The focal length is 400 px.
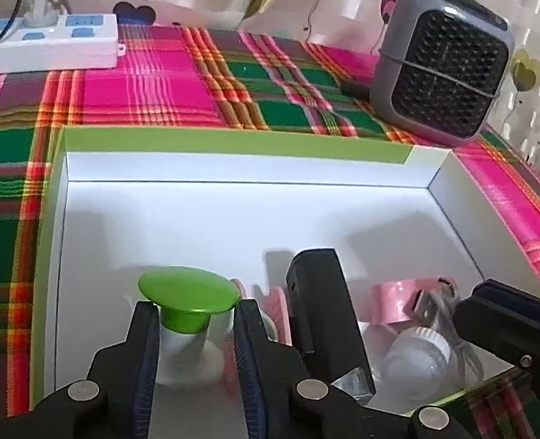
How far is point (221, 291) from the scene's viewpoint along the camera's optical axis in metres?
0.126

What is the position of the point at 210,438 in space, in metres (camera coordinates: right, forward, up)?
(-0.018, 0.126, -0.077)

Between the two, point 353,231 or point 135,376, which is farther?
point 353,231

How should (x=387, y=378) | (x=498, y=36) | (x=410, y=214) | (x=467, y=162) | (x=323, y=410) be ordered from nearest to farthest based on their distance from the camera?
1. (x=323, y=410)
2. (x=387, y=378)
3. (x=410, y=214)
4. (x=498, y=36)
5. (x=467, y=162)

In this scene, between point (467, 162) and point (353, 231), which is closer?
point (353, 231)

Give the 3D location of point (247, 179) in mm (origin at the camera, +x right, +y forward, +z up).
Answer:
(-12, 220, 22)

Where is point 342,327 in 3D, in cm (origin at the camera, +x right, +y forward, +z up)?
(2.8, 14.2, -3.9)

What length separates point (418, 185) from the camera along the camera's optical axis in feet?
0.882

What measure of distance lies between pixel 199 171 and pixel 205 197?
0.014m

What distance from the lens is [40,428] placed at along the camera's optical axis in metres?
0.059

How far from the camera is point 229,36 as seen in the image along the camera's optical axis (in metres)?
0.408

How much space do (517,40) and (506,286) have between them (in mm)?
552

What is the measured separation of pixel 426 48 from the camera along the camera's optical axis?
0.290 metres

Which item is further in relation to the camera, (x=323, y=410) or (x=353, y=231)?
(x=353, y=231)

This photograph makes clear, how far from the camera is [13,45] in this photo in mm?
243

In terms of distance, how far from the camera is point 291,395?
0.080 metres

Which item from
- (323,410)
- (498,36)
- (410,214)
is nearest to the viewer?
(323,410)

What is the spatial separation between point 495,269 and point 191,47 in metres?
0.321

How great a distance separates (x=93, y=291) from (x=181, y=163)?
81 millimetres

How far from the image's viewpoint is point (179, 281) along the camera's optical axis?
0.128 metres

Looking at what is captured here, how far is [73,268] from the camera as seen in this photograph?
0.154 metres

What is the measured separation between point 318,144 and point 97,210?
12.2cm

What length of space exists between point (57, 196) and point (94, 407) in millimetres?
110
